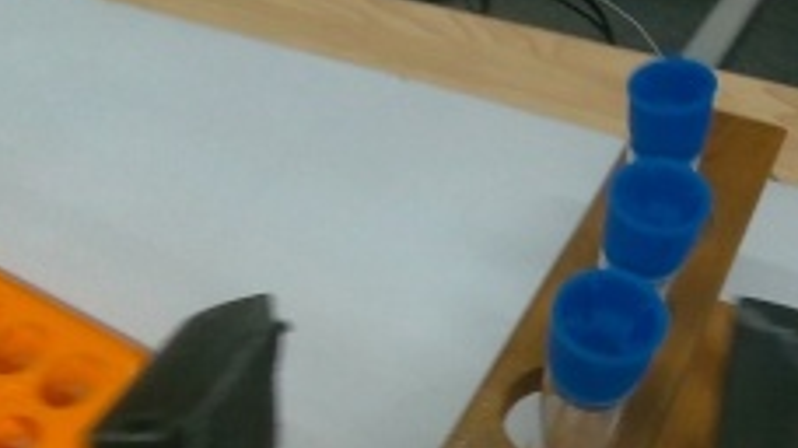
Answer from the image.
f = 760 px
<question>Would a 2.6 cm gap between the fingers be wide enough for the blue cap at x=610, y=320? Answer yes or no.</question>
<answer>Yes</answer>
<question>Which way, right or left, should the blue cap at x=610, y=320 be shifted to be centred horizontally in the image?</question>
<answer>Left</answer>
